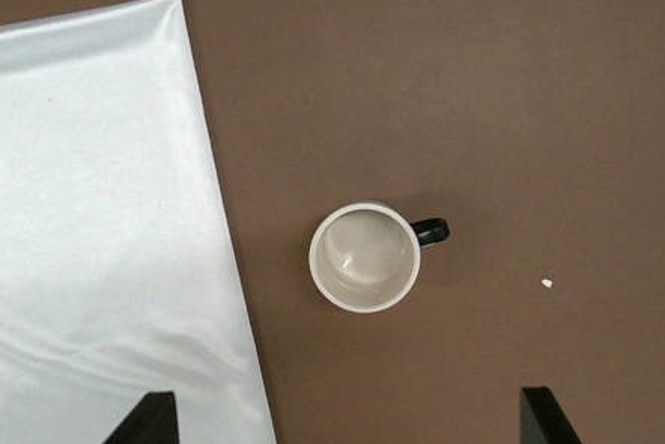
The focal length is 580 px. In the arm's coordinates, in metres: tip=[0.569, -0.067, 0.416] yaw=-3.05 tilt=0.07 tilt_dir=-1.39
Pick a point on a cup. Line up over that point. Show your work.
Cup: pixel (366, 250)
Spot straight below the gripper: (377, 226)
Gap right in the picture ≈ -0.011 m
Gap up in the picture ≈ -0.025 m
Picture right, in the arm's axes = (cos(yaw), sin(yaw)) = (cos(-3.05), sin(-3.05)) = (-0.996, -0.091)
Picture up, in the arm's axes = (-sin(yaw), cos(yaw)) = (0.091, -0.996)
Move = gap right × picture right + gap up × picture up = -0.011 × (-0.996, -0.091) + (-0.025) × (0.091, -0.996) = (0.009, 0.026) m
Target = tip + move = (0.569, -0.067) + (0.009, 0.026) = (0.578, -0.041) m
Length of the move = √(0.009² + 0.026²) = 0.028 m
Lined up already (within 0.02 m)? 0.028 ≥ 0.02, so no
